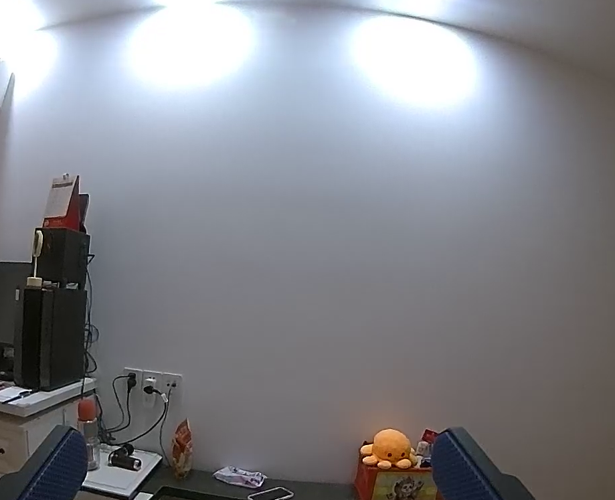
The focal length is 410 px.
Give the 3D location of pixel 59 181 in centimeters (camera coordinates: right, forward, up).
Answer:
(-91.4, 134.5, 29.0)

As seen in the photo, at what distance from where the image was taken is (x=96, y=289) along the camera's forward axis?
1.506 metres

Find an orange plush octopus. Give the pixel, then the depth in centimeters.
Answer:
(389, 448), 129.1 centimeters

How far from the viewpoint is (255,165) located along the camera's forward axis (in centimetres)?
161.7

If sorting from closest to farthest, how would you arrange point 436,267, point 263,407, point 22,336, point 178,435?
point 22,336 < point 178,435 < point 263,407 < point 436,267

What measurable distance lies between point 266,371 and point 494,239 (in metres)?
1.091

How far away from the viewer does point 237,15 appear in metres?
1.743

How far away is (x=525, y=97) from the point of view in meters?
1.762

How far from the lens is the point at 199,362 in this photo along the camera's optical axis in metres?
1.486

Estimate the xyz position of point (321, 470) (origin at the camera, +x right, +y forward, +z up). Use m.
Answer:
(0.073, 1.448, -0.849)

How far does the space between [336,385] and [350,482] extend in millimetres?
408

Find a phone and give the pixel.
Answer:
(272, 494)

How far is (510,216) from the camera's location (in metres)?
1.655

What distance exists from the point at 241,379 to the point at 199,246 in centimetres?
53.5

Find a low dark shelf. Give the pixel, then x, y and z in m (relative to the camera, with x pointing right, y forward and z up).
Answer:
(330, 490), at (0.109, 1.360, -0.892)

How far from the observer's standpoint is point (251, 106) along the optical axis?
165.9 centimetres

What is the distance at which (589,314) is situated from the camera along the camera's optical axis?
161.5cm

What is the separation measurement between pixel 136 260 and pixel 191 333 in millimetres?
365

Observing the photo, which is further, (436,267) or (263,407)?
(436,267)

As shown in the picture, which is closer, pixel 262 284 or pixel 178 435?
pixel 178 435
